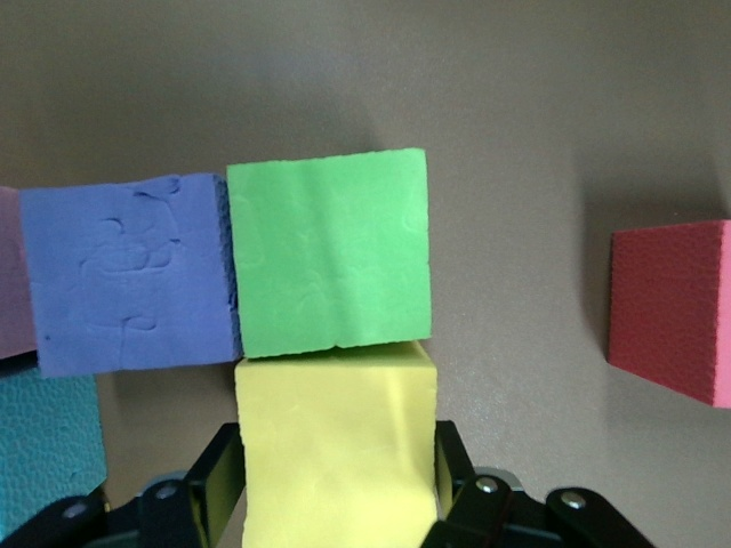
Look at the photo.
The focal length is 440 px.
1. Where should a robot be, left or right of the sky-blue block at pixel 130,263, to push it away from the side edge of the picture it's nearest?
left
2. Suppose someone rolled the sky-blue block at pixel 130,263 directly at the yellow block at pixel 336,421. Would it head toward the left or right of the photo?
right
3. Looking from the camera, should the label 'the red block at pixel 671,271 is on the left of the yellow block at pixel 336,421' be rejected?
yes
